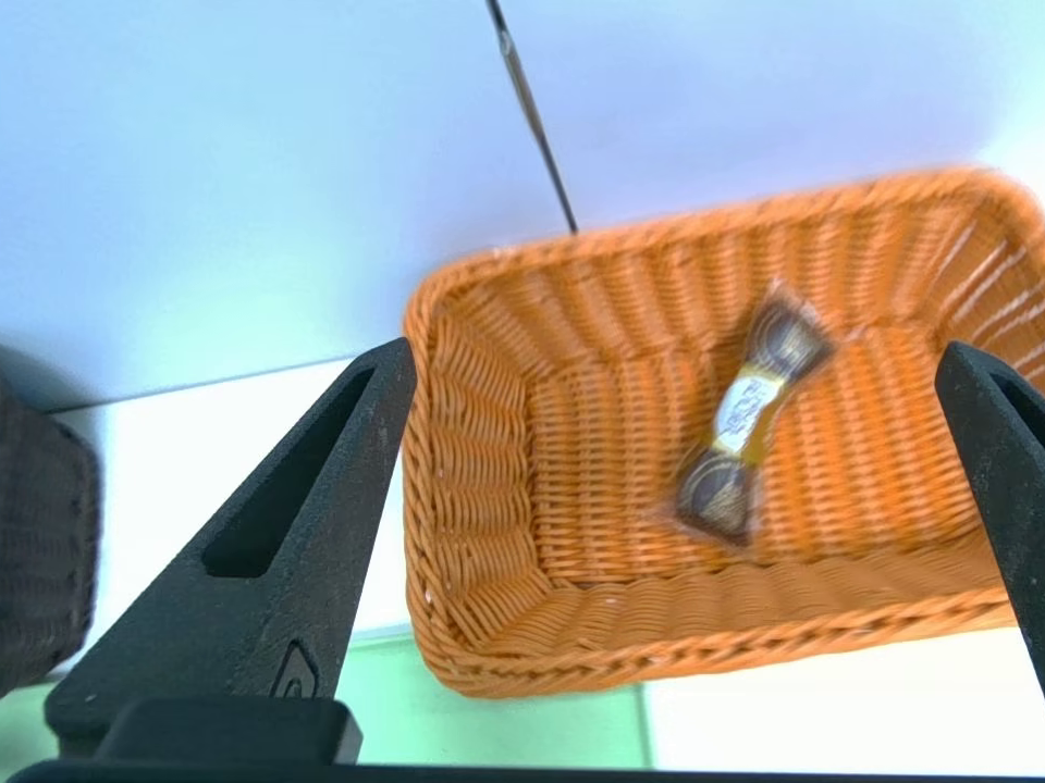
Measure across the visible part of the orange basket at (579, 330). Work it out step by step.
Real size: about 19.6 cm
Opposite edges: (720, 210), (793, 658)
Size in the image = sqrt((793 - 720)^2 + (658 - 210)^2) = 454 px
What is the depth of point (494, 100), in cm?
25.6
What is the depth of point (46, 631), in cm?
36.0
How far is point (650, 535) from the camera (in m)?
0.360
